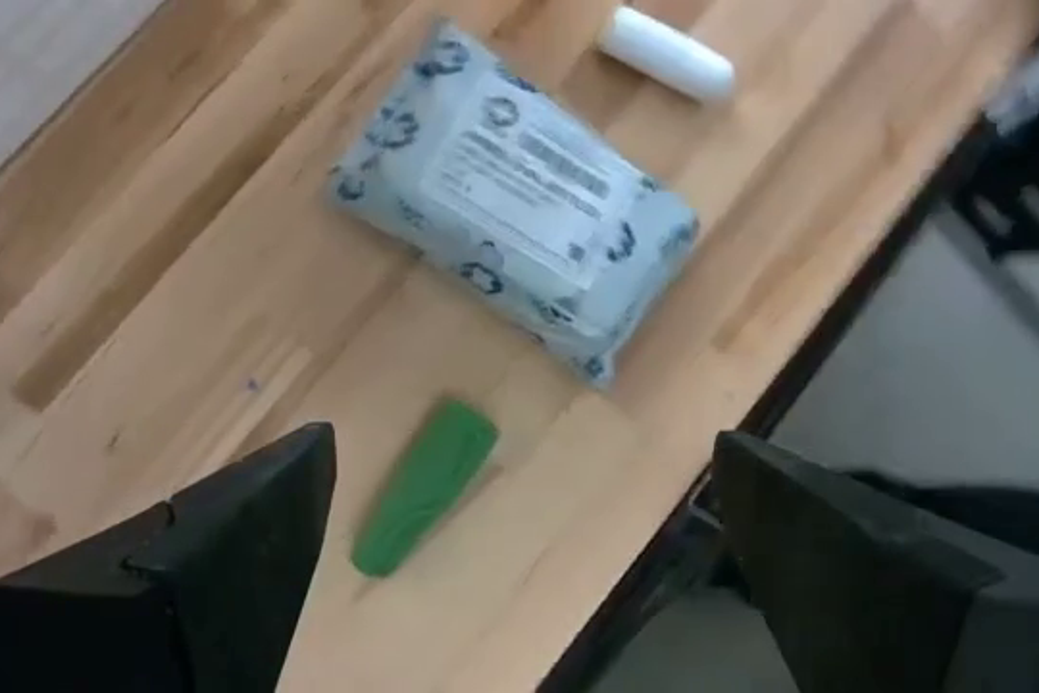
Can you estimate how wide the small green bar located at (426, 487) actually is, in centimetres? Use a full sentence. The breadth of the small green bar located at (426, 487) is about 3.9 cm.
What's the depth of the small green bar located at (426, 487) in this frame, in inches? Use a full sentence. The small green bar located at (426, 487) sits 13.2 in from the camera.
